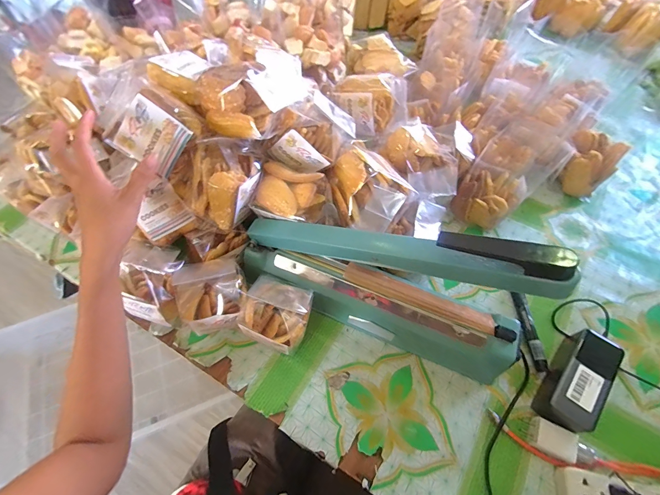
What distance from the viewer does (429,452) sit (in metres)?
0.418

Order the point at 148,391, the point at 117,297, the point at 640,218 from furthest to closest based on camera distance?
the point at 148,391 > the point at 640,218 > the point at 117,297

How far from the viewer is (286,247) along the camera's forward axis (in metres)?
0.434

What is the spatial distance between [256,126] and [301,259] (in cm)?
18.6

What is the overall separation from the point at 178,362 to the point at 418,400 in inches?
33.69

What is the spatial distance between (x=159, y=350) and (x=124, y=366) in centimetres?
82.6

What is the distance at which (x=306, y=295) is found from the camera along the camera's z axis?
1.436 feet

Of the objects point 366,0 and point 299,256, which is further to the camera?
point 366,0

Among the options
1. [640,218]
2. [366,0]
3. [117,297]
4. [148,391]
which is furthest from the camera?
[148,391]

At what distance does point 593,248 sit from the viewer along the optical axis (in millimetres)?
580

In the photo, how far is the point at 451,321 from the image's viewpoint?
436mm

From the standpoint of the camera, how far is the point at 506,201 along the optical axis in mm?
531

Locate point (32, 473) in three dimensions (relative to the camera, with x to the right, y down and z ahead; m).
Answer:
(-0.254, 0.193, 0.268)

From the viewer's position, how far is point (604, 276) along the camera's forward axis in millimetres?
557

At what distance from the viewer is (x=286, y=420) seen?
0.428m

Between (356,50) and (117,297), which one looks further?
(356,50)

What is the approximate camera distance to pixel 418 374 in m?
0.469

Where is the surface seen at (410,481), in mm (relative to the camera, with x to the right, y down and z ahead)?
(98, 289, 399)

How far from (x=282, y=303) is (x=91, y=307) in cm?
20.8

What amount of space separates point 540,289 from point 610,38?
35.23 inches

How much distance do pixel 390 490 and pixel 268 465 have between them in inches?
7.25

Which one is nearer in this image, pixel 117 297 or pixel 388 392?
pixel 117 297

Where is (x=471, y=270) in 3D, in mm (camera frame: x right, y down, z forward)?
(141, 24, 334)
